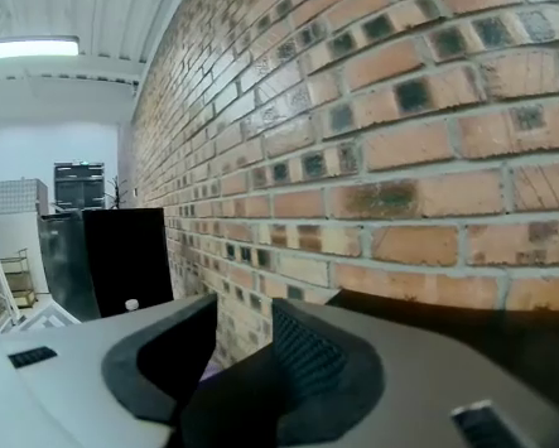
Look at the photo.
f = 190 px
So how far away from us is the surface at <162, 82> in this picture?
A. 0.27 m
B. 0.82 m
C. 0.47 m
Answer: B. 0.82 m
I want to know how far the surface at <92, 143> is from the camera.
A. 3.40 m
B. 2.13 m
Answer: B. 2.13 m
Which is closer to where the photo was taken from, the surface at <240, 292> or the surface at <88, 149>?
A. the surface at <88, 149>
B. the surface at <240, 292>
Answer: B. the surface at <240, 292>
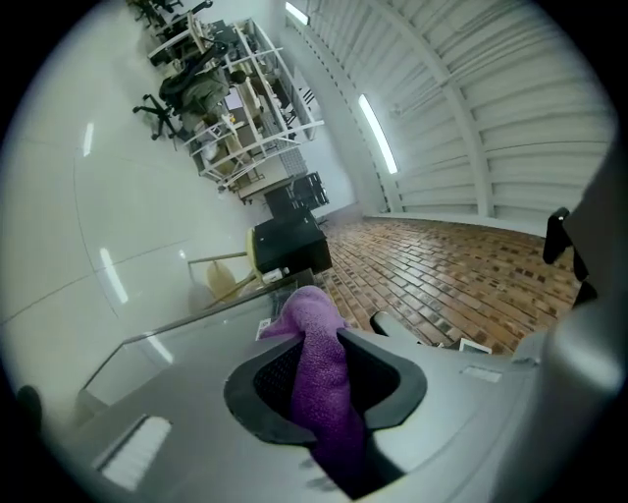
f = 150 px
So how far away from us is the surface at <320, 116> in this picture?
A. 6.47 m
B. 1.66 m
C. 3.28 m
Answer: C. 3.28 m
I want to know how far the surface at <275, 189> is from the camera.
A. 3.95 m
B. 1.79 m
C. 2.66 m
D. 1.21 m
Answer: A. 3.95 m
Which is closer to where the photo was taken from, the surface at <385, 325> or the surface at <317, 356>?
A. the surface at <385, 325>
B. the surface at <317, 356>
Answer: B. the surface at <317, 356>
